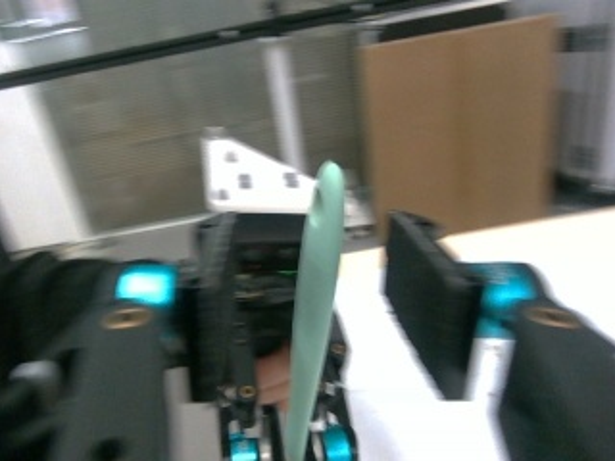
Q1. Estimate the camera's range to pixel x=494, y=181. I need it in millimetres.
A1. It's 1878 millimetres away.

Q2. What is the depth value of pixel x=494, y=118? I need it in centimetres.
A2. Somewhere near 178 centimetres.

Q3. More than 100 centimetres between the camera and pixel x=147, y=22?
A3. yes

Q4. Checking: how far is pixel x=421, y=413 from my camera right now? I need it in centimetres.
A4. Roughly 34 centimetres from the viewpoint.

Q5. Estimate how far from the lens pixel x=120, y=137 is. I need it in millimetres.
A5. Pixel x=120, y=137 sits about 2359 millimetres away.

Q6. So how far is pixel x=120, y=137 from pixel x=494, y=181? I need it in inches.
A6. 78 inches or so.

